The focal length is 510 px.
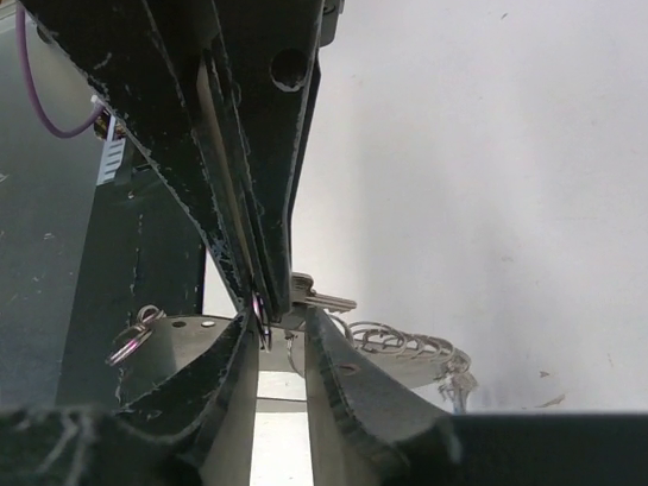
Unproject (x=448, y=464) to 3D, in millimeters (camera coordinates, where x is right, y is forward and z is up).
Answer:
(8, 31, -13)

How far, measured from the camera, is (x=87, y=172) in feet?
1.730

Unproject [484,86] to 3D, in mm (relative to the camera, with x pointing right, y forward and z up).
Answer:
(127, 424, 125)

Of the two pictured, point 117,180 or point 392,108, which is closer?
point 392,108

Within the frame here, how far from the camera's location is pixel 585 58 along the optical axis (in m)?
0.407

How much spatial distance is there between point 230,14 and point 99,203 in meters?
0.458

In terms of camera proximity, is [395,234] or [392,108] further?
[392,108]

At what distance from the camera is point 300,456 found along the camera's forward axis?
0.327m

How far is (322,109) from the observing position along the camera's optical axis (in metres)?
0.465

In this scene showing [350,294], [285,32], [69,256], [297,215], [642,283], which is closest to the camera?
[285,32]

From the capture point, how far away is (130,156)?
0.516m

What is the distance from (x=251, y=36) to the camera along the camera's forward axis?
95 millimetres

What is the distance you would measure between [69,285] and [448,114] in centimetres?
36.7

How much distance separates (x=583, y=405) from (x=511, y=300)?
73 mm

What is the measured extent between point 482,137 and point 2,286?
466mm

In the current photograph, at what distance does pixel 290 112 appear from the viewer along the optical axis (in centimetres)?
10.7

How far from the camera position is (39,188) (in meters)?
0.541

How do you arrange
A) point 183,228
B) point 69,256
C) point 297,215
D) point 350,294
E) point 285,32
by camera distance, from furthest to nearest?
1. point 69,256
2. point 183,228
3. point 297,215
4. point 350,294
5. point 285,32

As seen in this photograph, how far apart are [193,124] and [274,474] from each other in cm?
28.0

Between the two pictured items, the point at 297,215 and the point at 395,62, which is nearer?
the point at 297,215

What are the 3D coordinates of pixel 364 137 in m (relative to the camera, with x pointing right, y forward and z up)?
(0.033, 0.436, 0.088)

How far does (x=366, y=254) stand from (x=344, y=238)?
0.079ft

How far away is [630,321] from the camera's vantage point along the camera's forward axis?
1.019 ft
